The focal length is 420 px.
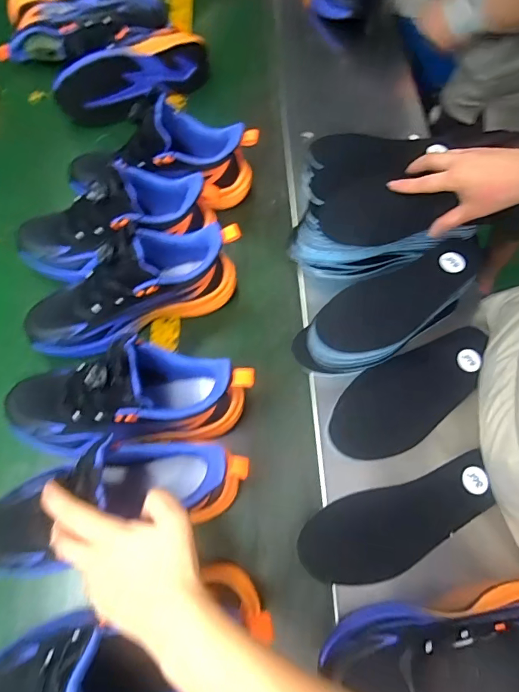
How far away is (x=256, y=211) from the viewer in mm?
606

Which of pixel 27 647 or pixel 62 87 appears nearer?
pixel 27 647

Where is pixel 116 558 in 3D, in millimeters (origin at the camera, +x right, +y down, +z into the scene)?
(-98, 144, 305)

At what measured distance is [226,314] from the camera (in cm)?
55.6

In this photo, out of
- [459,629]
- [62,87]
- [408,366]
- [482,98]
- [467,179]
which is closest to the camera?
[459,629]

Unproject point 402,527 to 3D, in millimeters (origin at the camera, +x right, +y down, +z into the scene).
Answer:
(150, 185, 449)

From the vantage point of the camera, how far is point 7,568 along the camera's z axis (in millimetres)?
402

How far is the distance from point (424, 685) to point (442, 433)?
25.9cm

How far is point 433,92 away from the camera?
1.203m

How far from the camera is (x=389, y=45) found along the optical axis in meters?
1.147

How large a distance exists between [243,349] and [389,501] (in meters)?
0.242

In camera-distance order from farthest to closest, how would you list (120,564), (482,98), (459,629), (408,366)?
(482,98) > (408,366) > (459,629) > (120,564)

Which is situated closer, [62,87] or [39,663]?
[39,663]

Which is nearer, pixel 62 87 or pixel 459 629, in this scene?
pixel 459 629

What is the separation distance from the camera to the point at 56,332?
19.08 inches

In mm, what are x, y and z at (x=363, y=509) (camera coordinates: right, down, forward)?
(110, 169, 452)

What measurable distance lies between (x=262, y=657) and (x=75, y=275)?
45.9 centimetres

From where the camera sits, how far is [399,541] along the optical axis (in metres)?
0.444

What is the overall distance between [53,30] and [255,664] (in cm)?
88.0

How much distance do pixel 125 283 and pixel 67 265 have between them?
0.135m

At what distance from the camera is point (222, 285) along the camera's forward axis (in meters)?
0.524

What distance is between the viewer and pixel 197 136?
54.4 centimetres

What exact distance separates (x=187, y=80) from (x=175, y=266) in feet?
1.201
